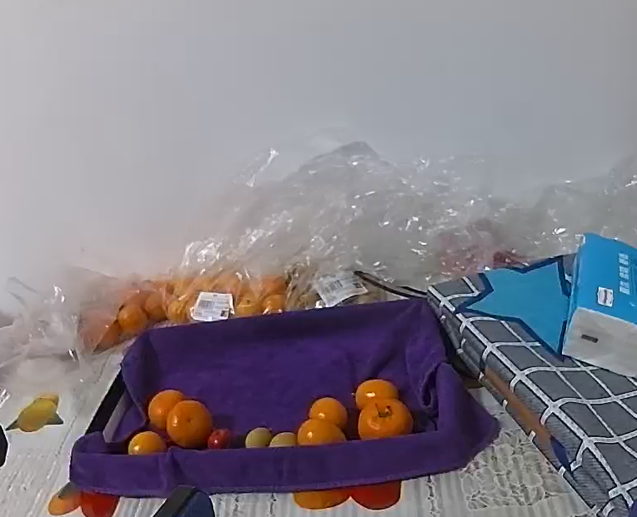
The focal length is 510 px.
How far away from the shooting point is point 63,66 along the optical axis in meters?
0.63

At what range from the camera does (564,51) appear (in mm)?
579

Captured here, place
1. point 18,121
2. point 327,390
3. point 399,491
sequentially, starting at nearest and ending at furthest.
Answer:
point 399,491
point 327,390
point 18,121

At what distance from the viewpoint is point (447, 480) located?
13.68 inches

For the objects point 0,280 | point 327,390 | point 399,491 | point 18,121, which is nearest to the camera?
point 399,491

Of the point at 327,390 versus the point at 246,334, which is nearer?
the point at 327,390

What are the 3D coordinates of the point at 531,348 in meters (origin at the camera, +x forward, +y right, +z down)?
(0.412, 0.184, 0.076)

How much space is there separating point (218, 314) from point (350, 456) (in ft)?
1.01

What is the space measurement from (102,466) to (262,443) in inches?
5.78

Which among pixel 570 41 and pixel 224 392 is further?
pixel 570 41

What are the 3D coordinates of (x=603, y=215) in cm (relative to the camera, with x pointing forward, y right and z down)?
(60.8, 37.2, -7.0)

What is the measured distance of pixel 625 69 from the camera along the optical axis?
57.4cm

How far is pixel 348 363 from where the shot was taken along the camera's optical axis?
1.648ft

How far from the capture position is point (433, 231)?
0.63m

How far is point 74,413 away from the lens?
518mm

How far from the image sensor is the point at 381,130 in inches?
25.40

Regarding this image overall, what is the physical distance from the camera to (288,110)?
64.4 centimetres

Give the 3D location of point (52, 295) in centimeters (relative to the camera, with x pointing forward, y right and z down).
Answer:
(52.9, -30.6, 2.8)

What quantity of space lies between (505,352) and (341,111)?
0.38 meters

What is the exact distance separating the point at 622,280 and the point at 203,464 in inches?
15.75

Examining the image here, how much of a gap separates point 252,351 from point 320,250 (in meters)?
0.16

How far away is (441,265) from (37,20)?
0.67 metres

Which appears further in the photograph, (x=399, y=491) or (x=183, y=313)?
(x=183, y=313)
